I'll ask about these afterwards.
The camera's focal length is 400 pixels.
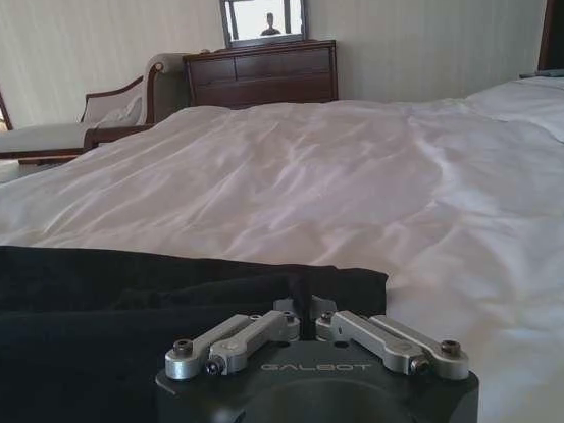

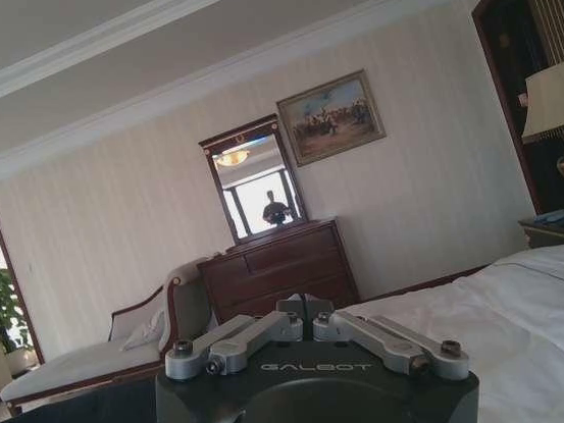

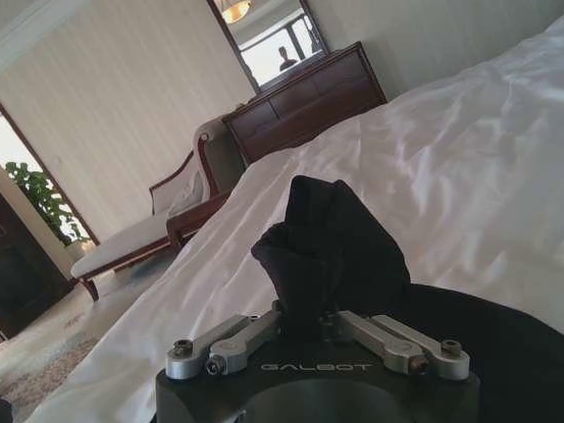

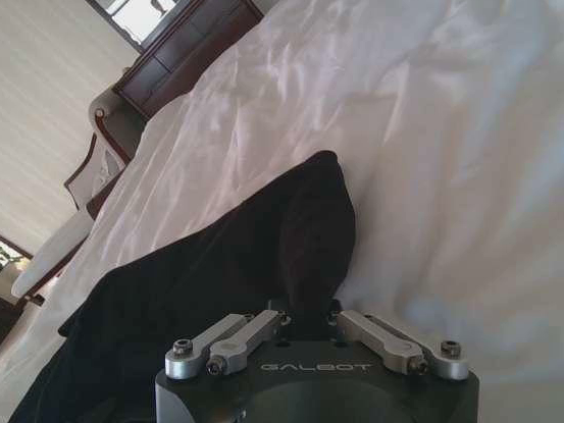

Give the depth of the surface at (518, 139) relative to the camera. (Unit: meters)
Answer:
0.23
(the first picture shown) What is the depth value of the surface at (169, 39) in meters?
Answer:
3.47
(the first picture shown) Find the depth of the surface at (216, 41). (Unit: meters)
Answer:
3.42
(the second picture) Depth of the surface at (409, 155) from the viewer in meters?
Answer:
3.37
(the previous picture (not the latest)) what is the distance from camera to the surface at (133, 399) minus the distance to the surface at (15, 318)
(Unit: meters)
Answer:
-3.57
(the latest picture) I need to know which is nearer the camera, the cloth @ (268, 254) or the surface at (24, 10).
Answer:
cloth @ (268, 254)
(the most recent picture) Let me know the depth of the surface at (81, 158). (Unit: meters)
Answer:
3.61
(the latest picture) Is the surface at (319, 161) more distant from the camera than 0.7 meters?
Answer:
no
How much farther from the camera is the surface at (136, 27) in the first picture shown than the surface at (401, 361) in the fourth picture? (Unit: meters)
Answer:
3.33
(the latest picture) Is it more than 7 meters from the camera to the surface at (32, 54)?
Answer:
no
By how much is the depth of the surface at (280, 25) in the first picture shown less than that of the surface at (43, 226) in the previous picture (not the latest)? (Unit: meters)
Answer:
1.47
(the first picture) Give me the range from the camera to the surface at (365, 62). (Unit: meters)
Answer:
3.31
